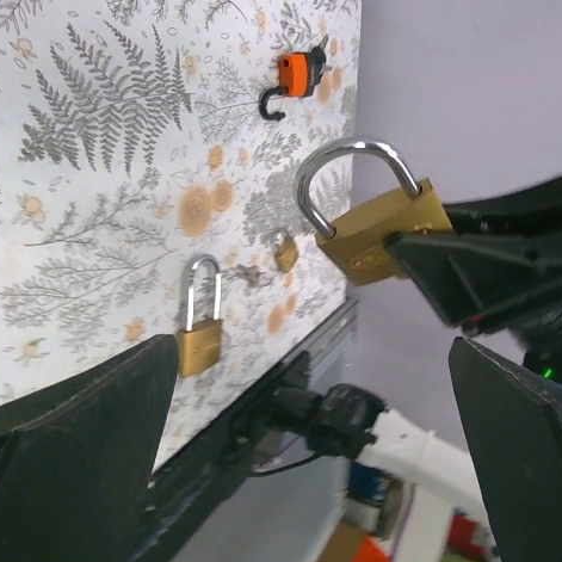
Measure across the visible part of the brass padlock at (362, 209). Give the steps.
Physical size ~ 6.1 cm
Opposite edges: (320, 249), (407, 168)
Size in pixels = sqrt((407 - 320)**2 + (249 - 168)**2) = 119 px
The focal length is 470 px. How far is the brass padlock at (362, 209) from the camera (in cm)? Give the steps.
Depth = focal length * physical size / size in pixels = 470 * 6.1 / 119 = 24.1 cm
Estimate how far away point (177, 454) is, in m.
0.48
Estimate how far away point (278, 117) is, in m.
0.50
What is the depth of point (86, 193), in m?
0.32
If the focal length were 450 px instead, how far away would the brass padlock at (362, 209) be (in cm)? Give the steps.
Depth = focal length * physical size / size in pixels = 450 * 6.1 / 119 = 23.1 cm
